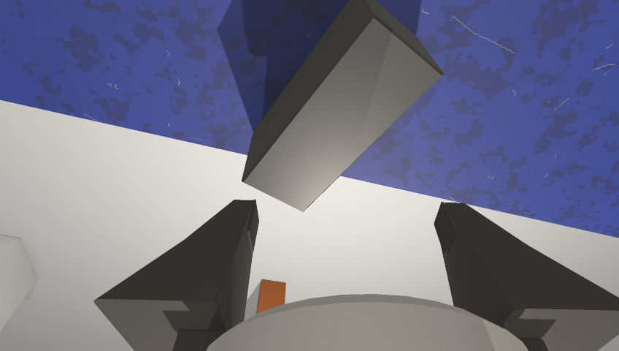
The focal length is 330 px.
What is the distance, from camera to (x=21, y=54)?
18.0 centimetres

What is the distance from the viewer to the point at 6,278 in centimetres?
158.2

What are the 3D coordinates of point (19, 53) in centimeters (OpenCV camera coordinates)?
(-15.6, -6.6, 18.0)

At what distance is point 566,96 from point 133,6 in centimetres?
24.2

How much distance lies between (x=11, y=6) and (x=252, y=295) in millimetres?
1979

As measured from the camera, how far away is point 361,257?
173.1 centimetres

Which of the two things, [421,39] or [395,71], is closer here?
[395,71]

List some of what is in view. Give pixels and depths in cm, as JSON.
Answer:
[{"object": "block", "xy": [338, 104], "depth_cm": 14.5}]

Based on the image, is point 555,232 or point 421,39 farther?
point 555,232

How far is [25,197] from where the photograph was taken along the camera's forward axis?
4.780 feet

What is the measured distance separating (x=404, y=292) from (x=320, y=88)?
6.605ft

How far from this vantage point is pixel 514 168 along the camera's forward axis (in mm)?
230

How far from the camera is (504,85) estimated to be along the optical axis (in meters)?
0.19

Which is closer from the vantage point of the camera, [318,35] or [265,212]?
[318,35]

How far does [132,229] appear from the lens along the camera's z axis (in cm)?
159.3

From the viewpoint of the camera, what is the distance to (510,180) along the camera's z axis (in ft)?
0.78

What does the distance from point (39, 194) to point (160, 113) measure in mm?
1644

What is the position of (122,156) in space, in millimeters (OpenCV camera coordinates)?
(-731, -76, 1311)
